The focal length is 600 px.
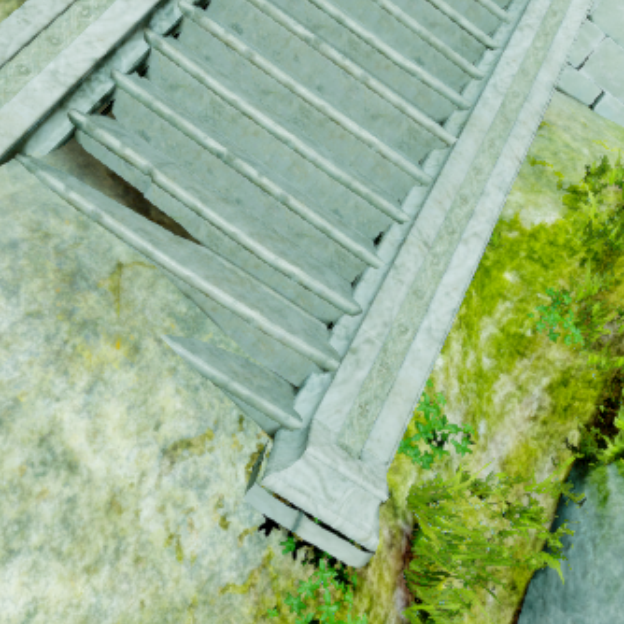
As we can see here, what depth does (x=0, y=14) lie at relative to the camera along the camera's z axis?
3497mm

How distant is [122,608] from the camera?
2.61 m

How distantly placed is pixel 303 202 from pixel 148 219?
97cm

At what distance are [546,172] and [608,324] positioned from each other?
5.12 ft

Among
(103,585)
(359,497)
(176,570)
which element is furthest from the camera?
(359,497)

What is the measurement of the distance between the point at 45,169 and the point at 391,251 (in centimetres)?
209

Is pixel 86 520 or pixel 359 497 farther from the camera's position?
pixel 359 497

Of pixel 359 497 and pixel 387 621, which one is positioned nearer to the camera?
pixel 359 497

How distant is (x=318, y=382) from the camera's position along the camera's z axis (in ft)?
11.2

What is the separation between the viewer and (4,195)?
306 cm

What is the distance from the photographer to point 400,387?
3.42 m

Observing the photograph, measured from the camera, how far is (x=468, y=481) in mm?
3956

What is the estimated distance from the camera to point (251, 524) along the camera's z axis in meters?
3.07

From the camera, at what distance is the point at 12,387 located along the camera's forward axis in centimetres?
266

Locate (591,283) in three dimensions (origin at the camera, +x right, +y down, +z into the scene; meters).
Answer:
(2.25, -0.22, 4.88)

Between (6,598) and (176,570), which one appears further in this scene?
(176,570)

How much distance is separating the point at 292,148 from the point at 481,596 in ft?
11.3

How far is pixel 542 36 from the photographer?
5078 millimetres

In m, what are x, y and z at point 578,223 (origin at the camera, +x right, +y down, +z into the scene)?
(2.30, -0.75, 5.26)

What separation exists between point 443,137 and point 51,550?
359 cm

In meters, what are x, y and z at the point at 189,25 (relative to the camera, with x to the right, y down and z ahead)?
(-0.81, -1.88, 4.04)

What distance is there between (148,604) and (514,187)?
4.47 m

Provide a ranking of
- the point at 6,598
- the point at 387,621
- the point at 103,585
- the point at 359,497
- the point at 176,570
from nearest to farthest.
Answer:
the point at 6,598
the point at 103,585
the point at 176,570
the point at 359,497
the point at 387,621
